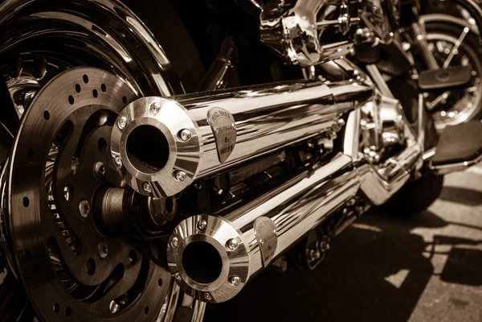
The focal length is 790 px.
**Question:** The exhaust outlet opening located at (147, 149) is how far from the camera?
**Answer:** I'd say 834 millimetres.

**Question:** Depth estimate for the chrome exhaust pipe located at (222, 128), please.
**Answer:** Maybe 847 millimetres.

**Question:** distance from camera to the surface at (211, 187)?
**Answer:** Estimated at 1046 millimetres.

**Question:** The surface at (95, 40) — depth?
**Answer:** It's roughly 963 millimetres from the lens.

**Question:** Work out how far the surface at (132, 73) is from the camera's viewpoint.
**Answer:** It's about 1007 millimetres away.

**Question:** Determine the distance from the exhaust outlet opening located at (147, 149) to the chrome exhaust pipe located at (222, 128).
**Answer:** Somewhere around 83 millimetres.

